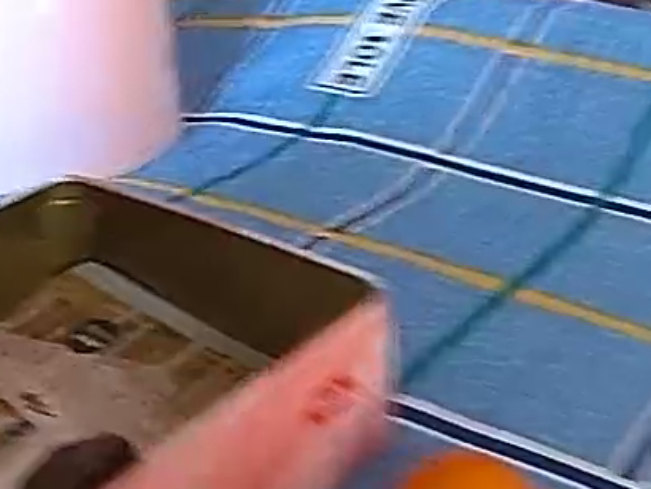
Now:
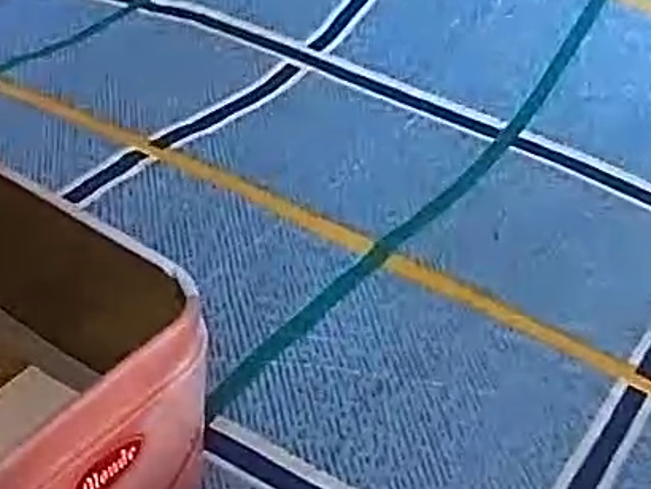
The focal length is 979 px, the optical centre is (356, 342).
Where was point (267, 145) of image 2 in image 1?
[418, 225]
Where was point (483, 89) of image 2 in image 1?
[579, 170]
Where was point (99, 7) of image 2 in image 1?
[271, 138]
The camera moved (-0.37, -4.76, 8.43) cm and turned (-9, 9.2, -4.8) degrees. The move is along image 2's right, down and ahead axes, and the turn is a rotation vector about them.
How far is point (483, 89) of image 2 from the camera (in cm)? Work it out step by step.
Same point in image 1: (579, 170)
Lens distortion: too large to triangulate
Depth ≈ 32.4 cm
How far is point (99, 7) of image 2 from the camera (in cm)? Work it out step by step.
Same point in image 1: (271, 138)
Lens distortion: too large to triangulate
Depth ≈ 35.7 cm
